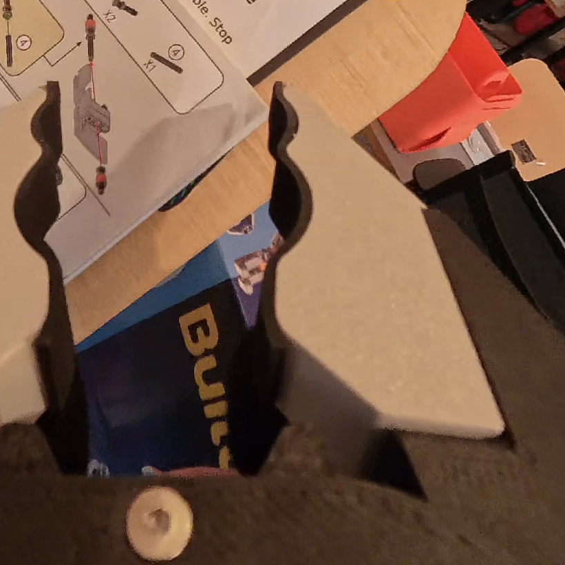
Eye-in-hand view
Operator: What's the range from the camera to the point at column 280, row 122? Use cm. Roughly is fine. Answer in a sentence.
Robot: The point at column 280, row 122 lies at roughly 12 cm from the camera.
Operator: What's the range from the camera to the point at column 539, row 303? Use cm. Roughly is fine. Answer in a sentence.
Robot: The point at column 539, row 303 lies at roughly 118 cm from the camera.
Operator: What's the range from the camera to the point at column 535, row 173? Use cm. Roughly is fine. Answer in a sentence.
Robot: The point at column 535, row 173 lies at roughly 184 cm from the camera.
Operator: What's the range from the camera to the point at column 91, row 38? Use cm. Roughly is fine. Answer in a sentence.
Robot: The point at column 91, row 38 lies at roughly 15 cm from the camera.
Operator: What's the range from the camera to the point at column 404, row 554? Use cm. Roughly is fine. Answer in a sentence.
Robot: The point at column 404, row 554 lies at roughly 6 cm from the camera.
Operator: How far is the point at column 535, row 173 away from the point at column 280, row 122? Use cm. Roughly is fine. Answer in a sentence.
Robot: The actual distance between the point at column 535, row 173 and the point at column 280, row 122 is close to 190 cm.
